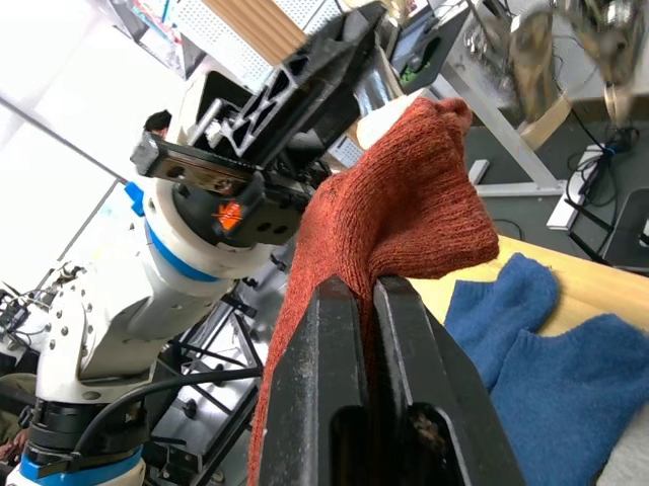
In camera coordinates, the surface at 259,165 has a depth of 148 mm.
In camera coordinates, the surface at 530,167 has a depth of 1127 mm.
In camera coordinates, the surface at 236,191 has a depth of 154 mm.
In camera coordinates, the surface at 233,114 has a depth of 154 mm.
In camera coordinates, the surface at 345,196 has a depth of 99 mm.
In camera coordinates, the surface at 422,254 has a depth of 96 mm.
